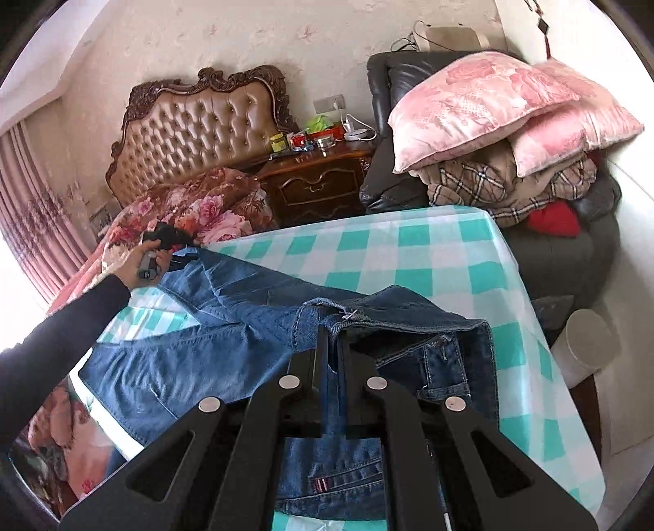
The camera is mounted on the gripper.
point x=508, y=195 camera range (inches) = 21.5
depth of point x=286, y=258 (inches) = 19.8
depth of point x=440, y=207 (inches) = 18.5
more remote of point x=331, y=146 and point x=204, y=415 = point x=331, y=146
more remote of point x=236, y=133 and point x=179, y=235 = point x=236, y=133
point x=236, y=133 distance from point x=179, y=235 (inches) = 44.2
